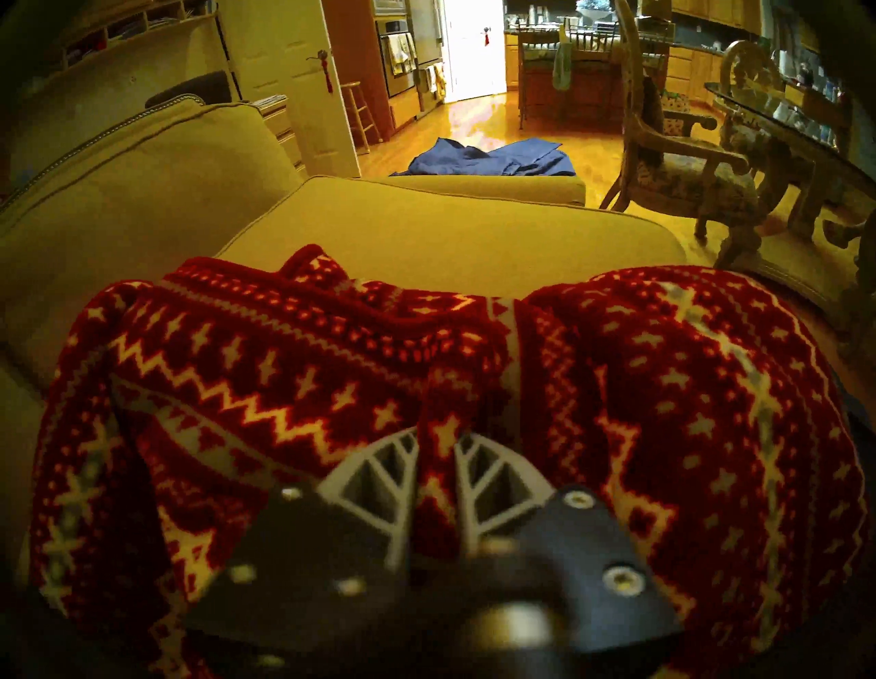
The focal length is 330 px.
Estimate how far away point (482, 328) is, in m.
0.136
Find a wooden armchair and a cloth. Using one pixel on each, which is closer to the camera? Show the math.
Wooden armchair: at (682, 178), depth ≈ 102.5 cm
Cloth: at (530, 156), depth ≈ 238.2 cm
Comparison: 102.5 < 238.2
Answer: wooden armchair
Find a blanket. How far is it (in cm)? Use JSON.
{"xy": [673, 390], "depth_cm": 9.9}
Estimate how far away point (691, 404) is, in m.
0.095
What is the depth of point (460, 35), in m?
3.783
